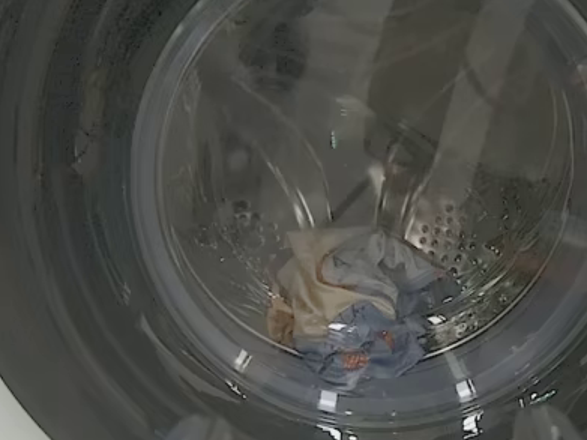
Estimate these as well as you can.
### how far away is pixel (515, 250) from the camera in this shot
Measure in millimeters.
From where the picture was taken, pixel (515, 250) is about 461 mm away.

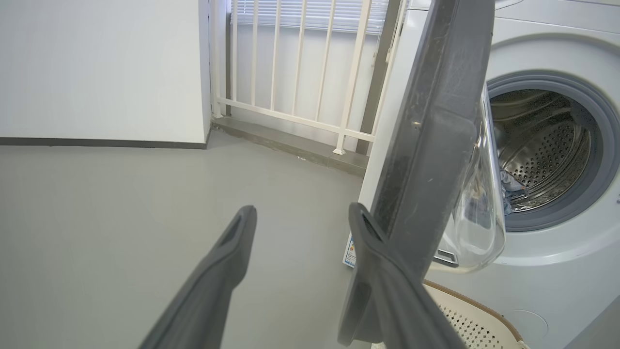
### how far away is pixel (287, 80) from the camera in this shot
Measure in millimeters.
From where the picture was taken, pixel (287, 80) is about 1398 mm away.

